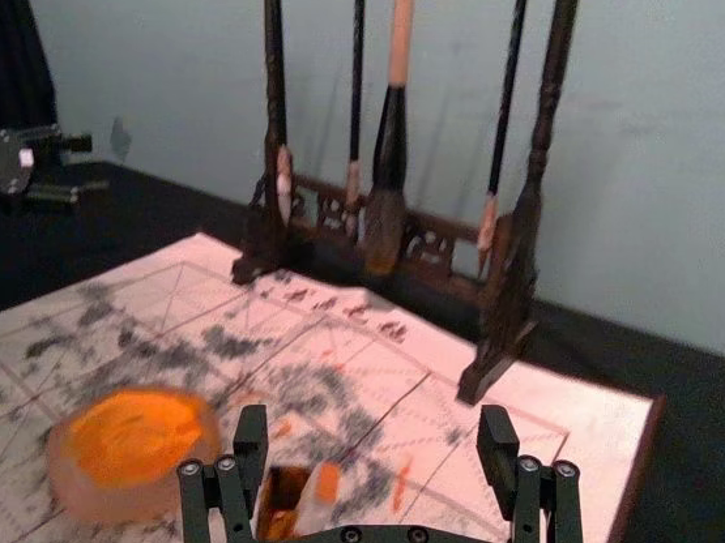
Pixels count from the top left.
Of the spot at (119, 191) and the spot at (712, 231), nearest the camera position is the spot at (712, 231).
The spot at (423, 274) lies at a distance from the spot at (618, 390) of about 0.159 metres.
The distance separating the spot at (106, 47) and the spot at (605, 295) is roughly 0.780 metres.
Depth-wise, the spot at (605, 295) exceeds the spot at (618, 390) by 0.090 metres.
As the crow flies, the spot at (119, 191) to the spot at (200, 343) is 0.423 metres.
The distance between the lens and the spot at (106, 47) is 0.773 metres.
The camera depth at the spot at (423, 274) is 0.403 metres.
The depth of the spot at (200, 343) is 0.410 metres.
